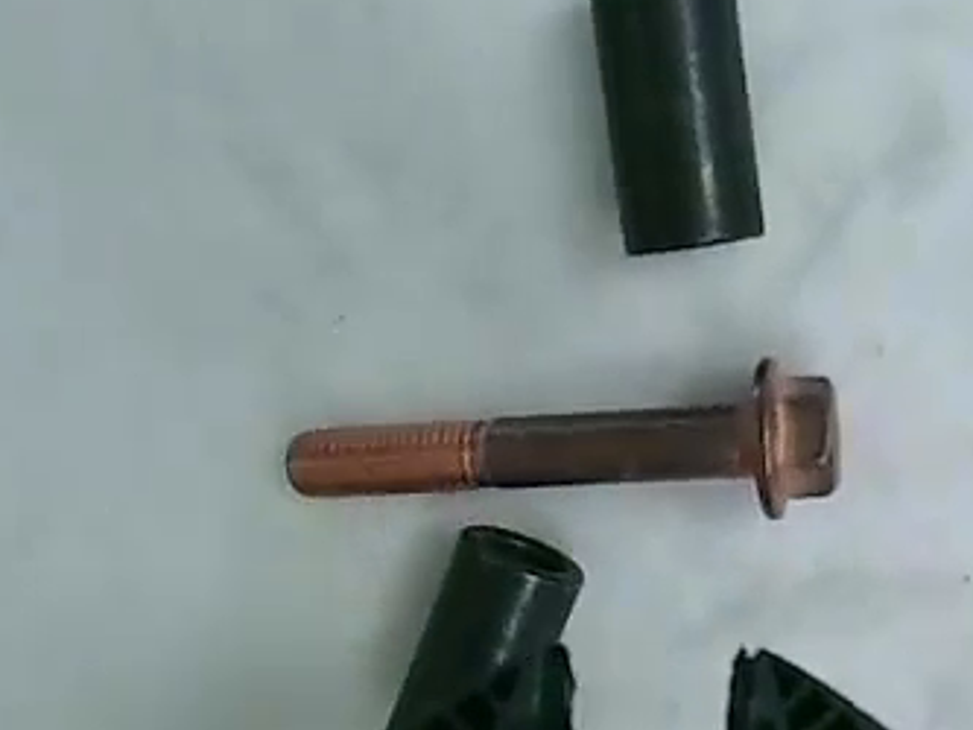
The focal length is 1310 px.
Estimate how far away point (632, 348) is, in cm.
17.8
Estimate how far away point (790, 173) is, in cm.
17.1
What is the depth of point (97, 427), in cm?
19.2
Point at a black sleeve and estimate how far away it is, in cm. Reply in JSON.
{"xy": [495, 611], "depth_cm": 17.2}
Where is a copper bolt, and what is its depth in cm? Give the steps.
Pixel: (562, 442)
Opposite edges: (293, 439), (837, 439)
Size in the image = 837 - 293 = 544 px
Actual size ≈ 7.6 cm
Depth = focal length × actual size / size in the image = 1310 × 7.6 / 544 = 18.3 cm
